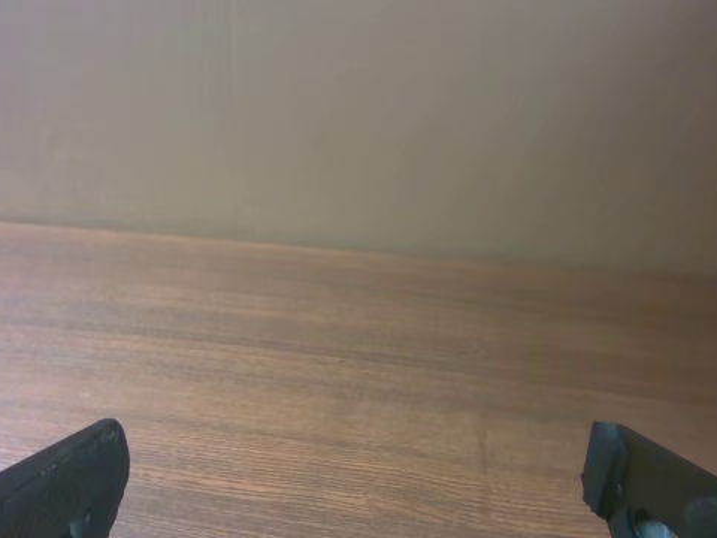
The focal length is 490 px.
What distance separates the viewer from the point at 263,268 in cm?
57.9

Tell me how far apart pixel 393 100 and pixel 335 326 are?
0.923ft

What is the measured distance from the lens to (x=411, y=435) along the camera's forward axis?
1.143 feet

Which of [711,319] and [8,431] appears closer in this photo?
[8,431]

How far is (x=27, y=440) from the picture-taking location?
0.328 metres

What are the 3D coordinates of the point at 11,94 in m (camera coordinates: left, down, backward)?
(0.438, -0.220, -0.609)

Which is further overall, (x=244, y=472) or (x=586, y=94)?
(x=586, y=94)

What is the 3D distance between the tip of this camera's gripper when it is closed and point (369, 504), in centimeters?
22.9

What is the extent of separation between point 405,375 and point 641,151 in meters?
0.408

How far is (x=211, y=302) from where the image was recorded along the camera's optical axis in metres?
0.504

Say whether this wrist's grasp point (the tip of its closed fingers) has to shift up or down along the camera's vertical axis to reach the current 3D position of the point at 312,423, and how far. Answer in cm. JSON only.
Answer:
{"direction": "down", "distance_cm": 7.9}

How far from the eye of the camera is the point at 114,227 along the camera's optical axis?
26.59 inches

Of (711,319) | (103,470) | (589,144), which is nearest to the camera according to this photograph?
(103,470)

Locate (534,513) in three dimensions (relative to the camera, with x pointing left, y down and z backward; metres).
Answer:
(-0.108, 0.150, -0.294)

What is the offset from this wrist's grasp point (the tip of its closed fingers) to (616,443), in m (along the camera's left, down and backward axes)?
(-0.045, -0.004, 0.010)

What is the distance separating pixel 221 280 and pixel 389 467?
0.311 metres

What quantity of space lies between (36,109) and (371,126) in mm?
427

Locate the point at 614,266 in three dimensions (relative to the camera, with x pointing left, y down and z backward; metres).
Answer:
(-0.337, -0.003, -0.630)

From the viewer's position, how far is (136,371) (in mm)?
399

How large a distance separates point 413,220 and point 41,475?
1.912ft

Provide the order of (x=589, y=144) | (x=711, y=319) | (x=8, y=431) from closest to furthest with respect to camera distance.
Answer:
(x=8, y=431), (x=711, y=319), (x=589, y=144)

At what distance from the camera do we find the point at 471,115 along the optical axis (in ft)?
1.874

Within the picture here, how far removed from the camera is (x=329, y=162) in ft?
2.004

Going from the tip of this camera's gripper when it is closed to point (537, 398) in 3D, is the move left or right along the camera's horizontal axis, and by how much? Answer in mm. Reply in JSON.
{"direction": "right", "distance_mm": 144}

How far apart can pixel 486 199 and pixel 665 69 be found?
9.40 inches

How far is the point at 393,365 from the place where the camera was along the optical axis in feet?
1.387

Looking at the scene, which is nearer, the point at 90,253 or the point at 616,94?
the point at 616,94
